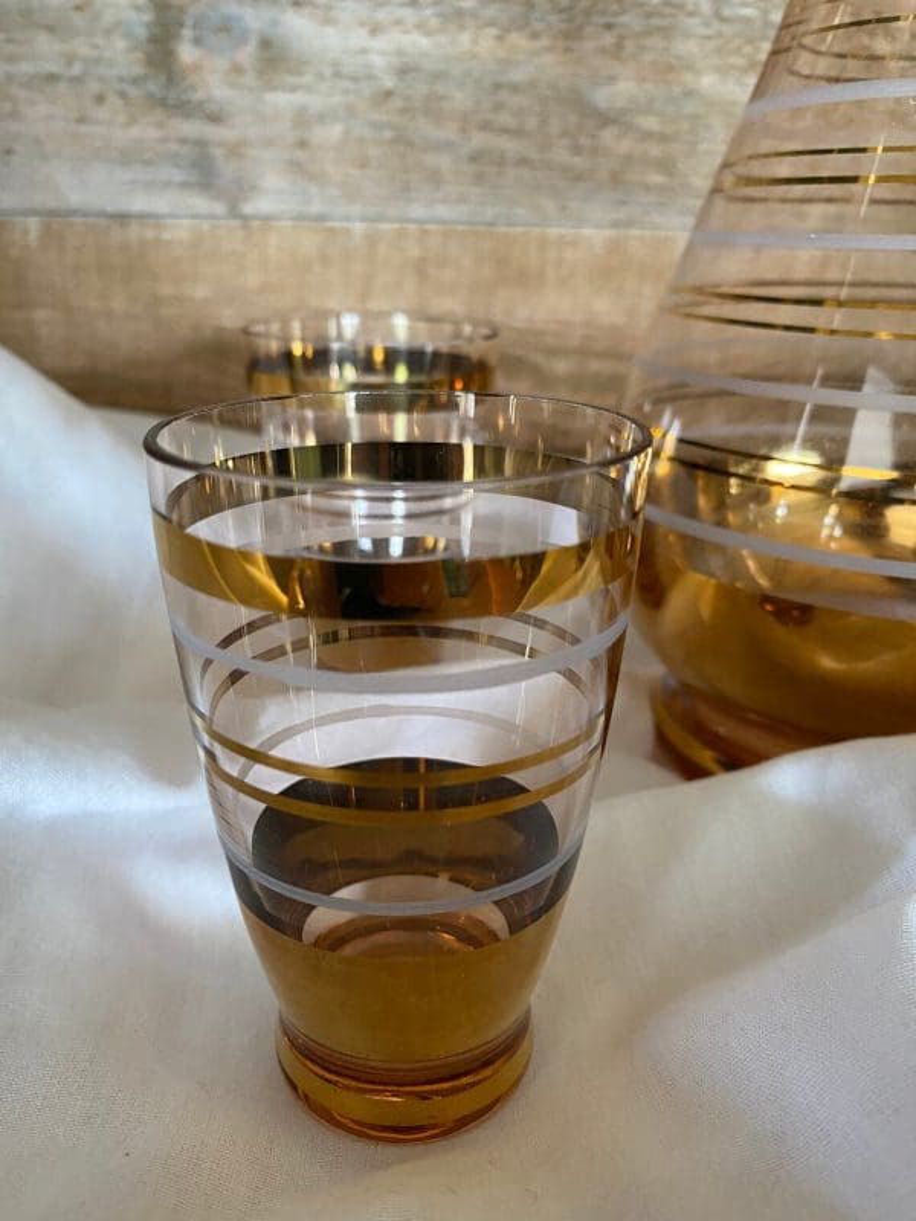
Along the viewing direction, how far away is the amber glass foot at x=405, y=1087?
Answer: 255 mm
